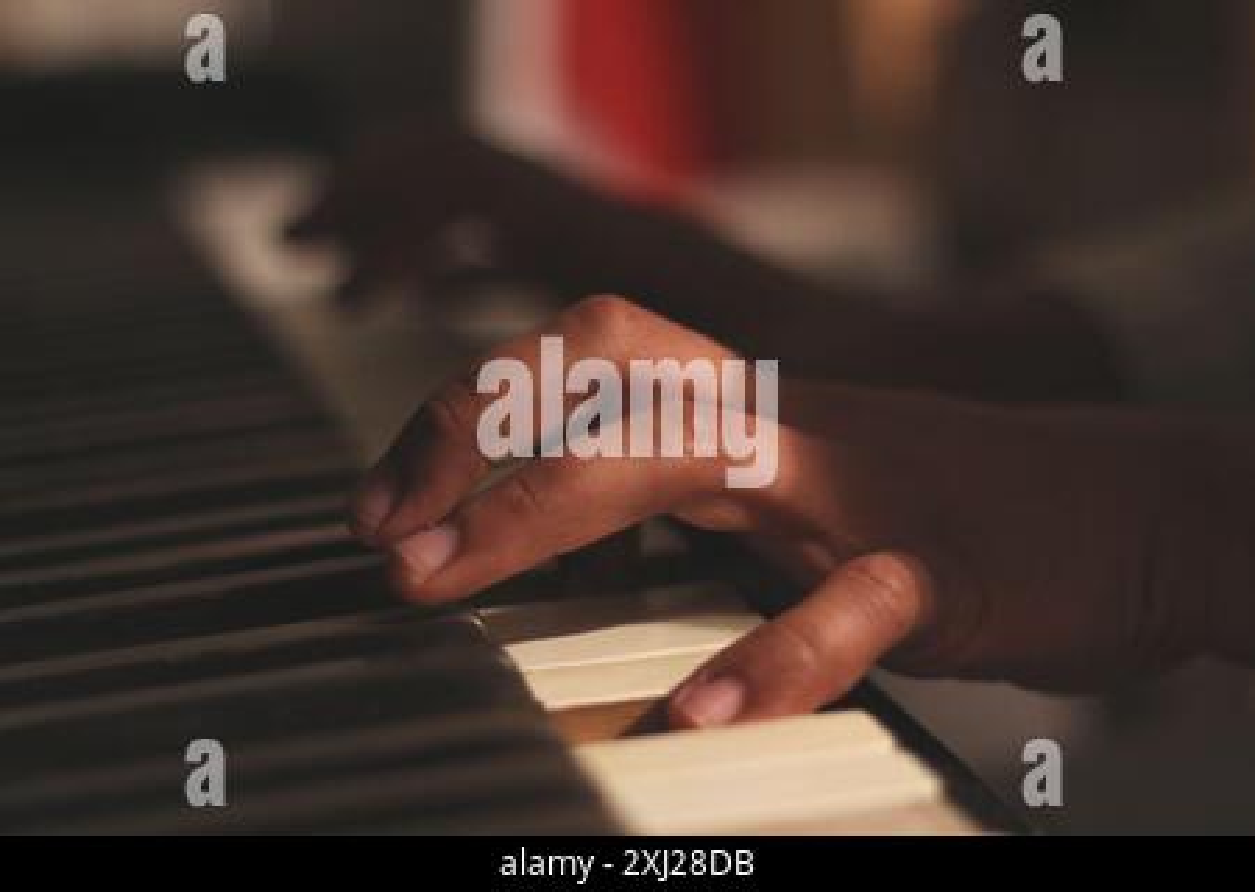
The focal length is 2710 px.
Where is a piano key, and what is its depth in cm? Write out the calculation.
Position in the image: (743, 745)
Edges: (581, 759), (888, 731)
Apparent size = √((888 - 581)² + (759 - 731)²) = 308 px
Real size ≈ 4.6 cm
Distance = focal length × real size / apparent size = 2710 × 4.6 / 308 = 40.5 cm
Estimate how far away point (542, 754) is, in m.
0.400
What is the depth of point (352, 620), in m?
0.450
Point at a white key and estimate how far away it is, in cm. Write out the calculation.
Position in the image: (759, 776)
Edges: (598, 784), (927, 770)
Apparent size = √((927 - 598)² + (784 - 770)²) = 329 px
Real size ≈ 4.8 cm
Distance = focal length × real size / apparent size = 2710 × 4.8 / 329 = 39.5 cm
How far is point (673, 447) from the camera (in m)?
0.437
